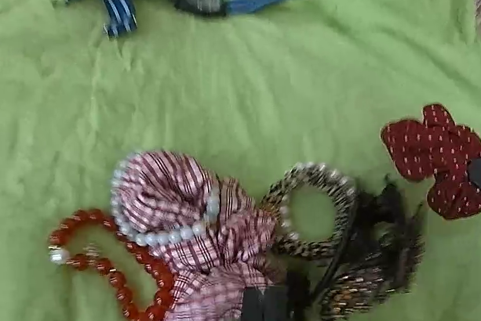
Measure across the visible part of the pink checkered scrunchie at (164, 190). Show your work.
True size ≈ 6.0 cm
Opposite edges: (154, 253), (276, 224)
Size in the image = √((276 - 154)² + (253 - 224)²) = 125 px
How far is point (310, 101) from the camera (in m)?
0.258
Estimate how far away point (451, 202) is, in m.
0.205
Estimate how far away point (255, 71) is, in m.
0.251
